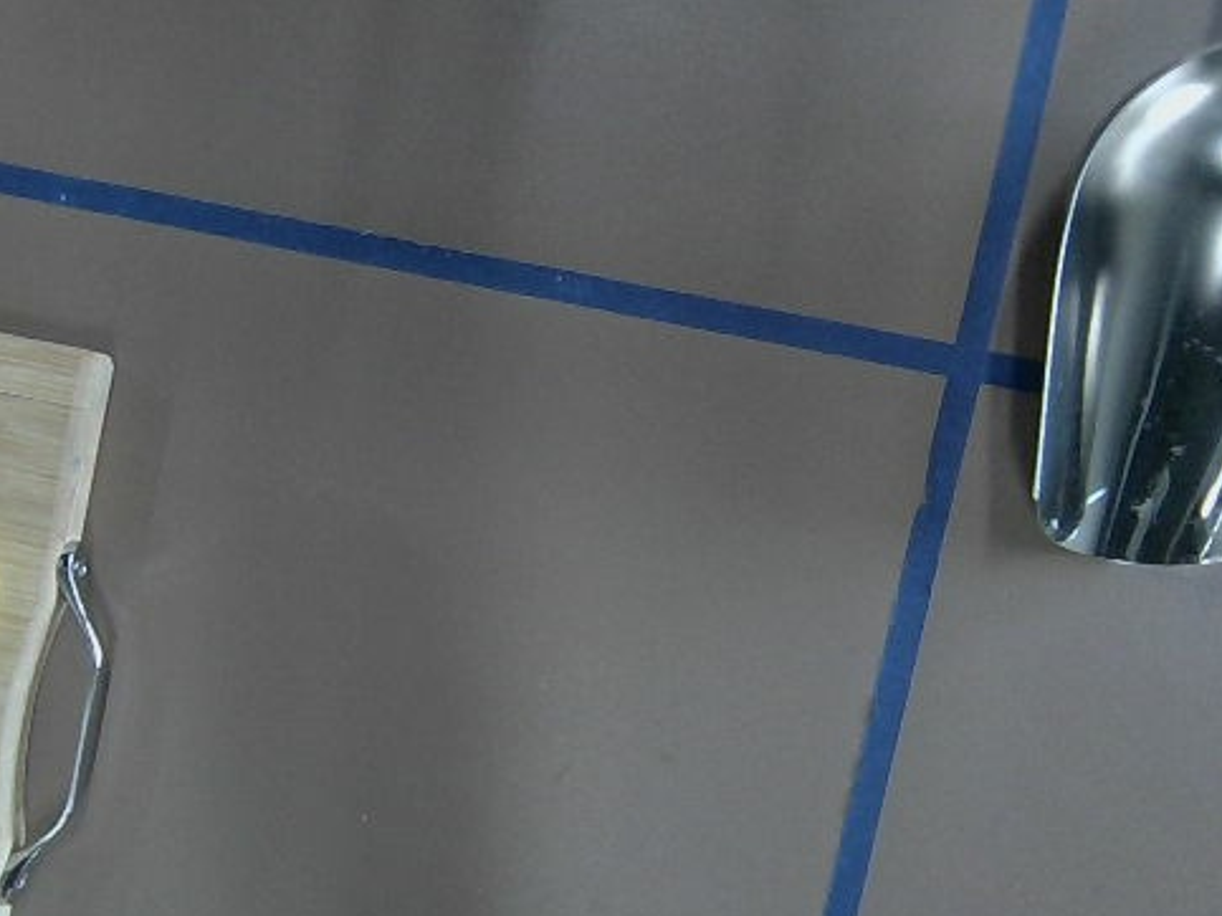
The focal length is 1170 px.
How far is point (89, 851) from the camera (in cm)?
38.8
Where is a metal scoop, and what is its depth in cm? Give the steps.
Position in the image: (1142, 426)
Opposite edges: (1141, 89), (1141, 563)
Apparent span = 563 - 89 = 474 px
Actual span ≈ 13.4 cm
Distance = focal length × actual span / apparent span = 1170 × 13.4 / 474 = 33.1 cm
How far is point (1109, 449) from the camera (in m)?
0.339
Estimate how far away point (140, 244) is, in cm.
37.9
